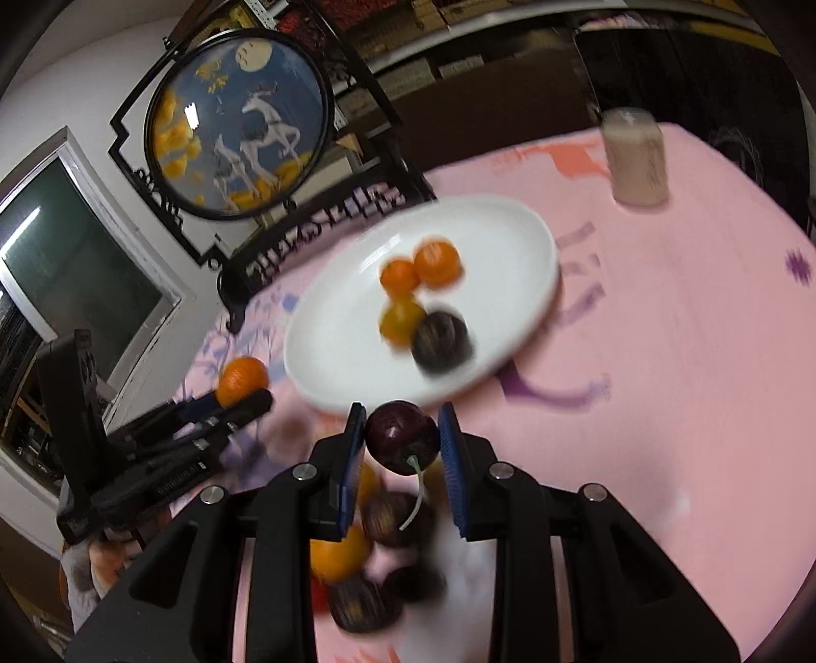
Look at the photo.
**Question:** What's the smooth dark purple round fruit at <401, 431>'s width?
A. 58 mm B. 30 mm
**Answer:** B.

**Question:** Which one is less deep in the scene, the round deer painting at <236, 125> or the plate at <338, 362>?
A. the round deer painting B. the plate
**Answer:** B.

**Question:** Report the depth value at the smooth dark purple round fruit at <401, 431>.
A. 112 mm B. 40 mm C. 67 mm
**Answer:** A.

